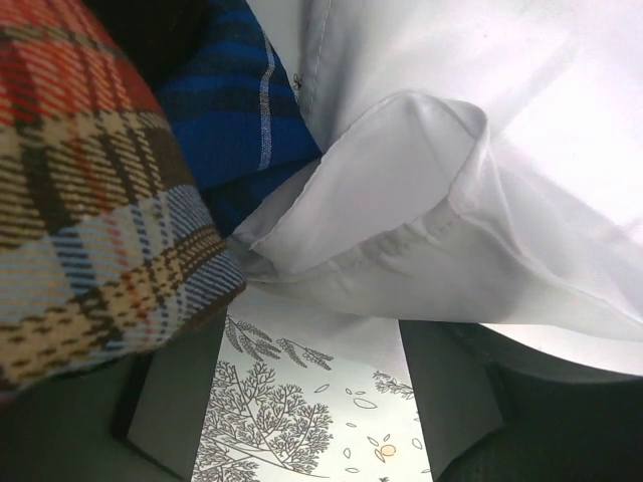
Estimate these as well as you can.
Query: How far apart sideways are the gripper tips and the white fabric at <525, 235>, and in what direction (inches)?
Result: I'd say 3.0 inches right.
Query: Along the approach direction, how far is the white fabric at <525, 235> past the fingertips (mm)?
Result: 10 millimetres forward.
